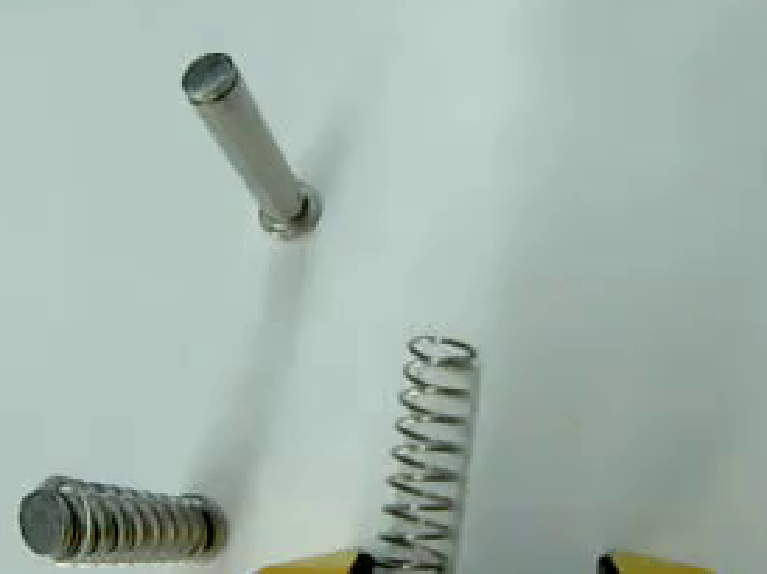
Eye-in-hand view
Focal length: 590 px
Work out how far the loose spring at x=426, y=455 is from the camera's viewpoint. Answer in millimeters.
131
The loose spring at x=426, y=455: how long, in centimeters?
5.3
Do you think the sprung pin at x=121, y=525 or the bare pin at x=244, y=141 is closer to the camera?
sprung pin
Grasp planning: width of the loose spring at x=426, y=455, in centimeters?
1.7
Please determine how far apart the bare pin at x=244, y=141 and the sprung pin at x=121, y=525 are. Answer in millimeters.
80
